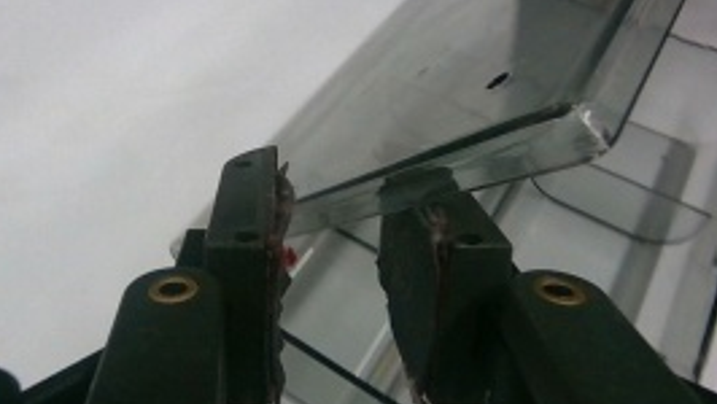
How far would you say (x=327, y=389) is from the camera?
174mm

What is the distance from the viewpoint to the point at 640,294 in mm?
216

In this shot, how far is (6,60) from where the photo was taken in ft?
0.874

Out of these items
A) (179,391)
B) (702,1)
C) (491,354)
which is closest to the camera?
(179,391)

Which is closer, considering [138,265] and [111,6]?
[138,265]

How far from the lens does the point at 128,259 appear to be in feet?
0.681

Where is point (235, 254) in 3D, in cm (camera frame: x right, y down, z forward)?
(-1.7, 0.7, 7.8)

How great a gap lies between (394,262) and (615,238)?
15.6 centimetres

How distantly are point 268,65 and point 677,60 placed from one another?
0.169 metres

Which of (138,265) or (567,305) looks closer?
(567,305)

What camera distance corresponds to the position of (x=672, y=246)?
229mm

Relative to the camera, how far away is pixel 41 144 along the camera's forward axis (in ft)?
0.777

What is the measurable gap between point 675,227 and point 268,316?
201mm

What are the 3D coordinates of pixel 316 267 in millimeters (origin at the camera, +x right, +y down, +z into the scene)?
(-16, 24, 211)

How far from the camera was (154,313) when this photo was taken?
0.223ft

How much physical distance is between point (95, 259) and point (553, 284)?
17.6cm

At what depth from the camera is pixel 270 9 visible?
0.985ft
